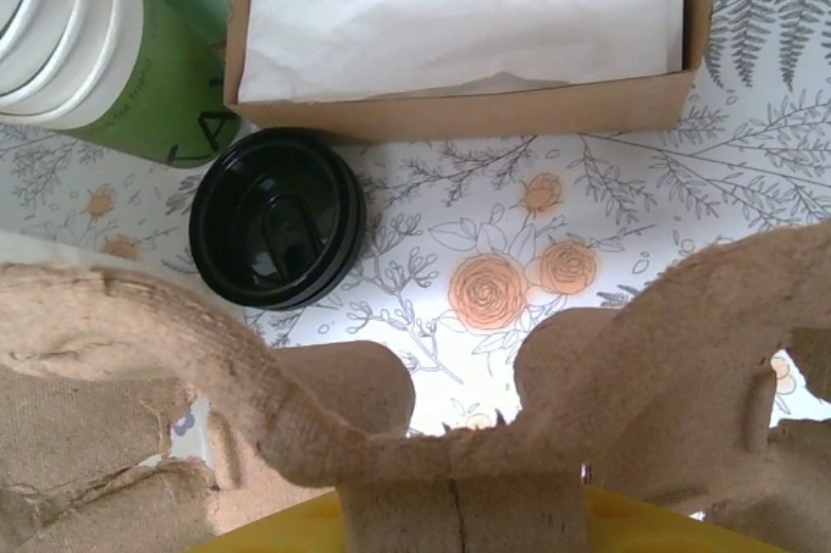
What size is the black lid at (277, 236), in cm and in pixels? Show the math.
True size ≈ 8.9 cm
Edges: (277, 128), (277, 308)
Size in the image = 308 - 128 = 180 px
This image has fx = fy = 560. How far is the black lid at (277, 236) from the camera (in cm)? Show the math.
Depth = focal length * true size / size in the image = 560 * 8.9 / 180 = 27.7 cm
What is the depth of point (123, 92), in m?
0.225
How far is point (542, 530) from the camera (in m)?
0.063
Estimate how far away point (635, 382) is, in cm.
6.2
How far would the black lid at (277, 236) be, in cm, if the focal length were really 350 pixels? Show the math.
Depth = focal length * true size / size in the image = 350 * 8.9 / 180 = 17.3 cm
